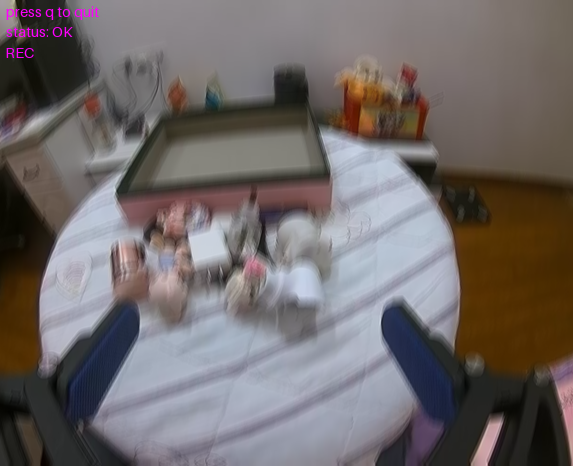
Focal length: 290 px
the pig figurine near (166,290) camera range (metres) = 0.258
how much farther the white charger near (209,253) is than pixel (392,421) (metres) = 0.095
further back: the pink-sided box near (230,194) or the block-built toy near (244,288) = pink-sided box
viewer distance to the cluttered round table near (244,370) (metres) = 0.237
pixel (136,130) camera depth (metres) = 1.110
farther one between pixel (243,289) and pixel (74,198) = pixel (74,198)
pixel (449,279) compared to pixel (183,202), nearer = pixel (449,279)
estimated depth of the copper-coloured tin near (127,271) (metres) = 0.269
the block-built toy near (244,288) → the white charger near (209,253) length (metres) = 0.062
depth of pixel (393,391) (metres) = 0.217
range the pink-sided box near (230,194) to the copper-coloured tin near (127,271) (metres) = 0.153
